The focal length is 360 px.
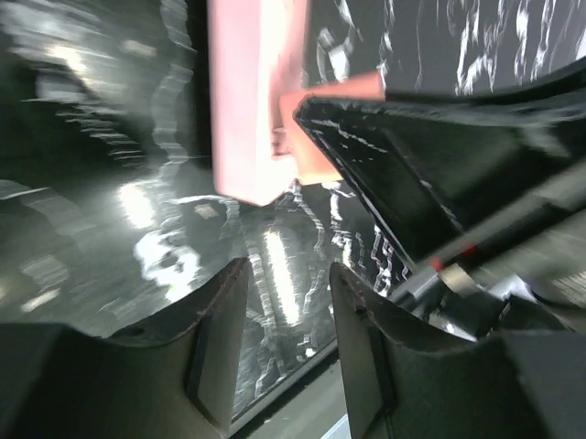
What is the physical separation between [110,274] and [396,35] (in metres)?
0.237

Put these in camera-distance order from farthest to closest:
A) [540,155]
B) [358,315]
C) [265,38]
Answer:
1. [265,38]
2. [540,155]
3. [358,315]

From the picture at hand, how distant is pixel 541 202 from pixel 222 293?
0.105 meters

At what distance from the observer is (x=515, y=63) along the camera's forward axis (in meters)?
0.370

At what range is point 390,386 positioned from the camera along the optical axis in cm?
6.6

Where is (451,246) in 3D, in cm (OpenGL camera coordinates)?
(5.8, -0.9, -13.1)

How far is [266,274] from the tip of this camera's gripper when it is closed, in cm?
11.5

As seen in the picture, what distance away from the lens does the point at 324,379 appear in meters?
0.380

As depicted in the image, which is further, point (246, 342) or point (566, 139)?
point (246, 342)

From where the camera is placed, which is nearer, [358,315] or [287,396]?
[358,315]

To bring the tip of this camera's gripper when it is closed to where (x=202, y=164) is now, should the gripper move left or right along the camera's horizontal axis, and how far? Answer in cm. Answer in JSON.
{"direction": "left", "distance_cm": 4.8}

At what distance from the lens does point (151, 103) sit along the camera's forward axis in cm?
16.4

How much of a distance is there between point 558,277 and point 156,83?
18.7cm

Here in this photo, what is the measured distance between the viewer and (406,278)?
1.358 ft

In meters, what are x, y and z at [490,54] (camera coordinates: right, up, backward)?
(0.184, 0.158, -0.331)

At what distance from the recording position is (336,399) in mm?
415

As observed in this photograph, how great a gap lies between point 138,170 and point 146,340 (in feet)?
0.417

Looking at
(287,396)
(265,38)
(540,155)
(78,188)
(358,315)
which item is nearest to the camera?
(358,315)

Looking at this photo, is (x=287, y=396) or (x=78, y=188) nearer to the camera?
(x=78, y=188)

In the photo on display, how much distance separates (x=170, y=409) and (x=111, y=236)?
0.446ft

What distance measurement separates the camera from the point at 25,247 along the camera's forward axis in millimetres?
155

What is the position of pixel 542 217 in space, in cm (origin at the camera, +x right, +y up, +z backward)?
(8.5, 0.2, -12.1)

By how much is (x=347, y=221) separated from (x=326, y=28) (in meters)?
0.145

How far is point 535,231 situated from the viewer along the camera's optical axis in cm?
12.4

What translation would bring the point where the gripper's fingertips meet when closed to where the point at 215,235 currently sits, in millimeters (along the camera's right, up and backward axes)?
(-46, 12, -68)

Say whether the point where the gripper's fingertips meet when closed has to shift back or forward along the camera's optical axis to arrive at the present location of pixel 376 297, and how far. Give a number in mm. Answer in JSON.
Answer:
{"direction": "back", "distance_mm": 47}

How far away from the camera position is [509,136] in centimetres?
11.8
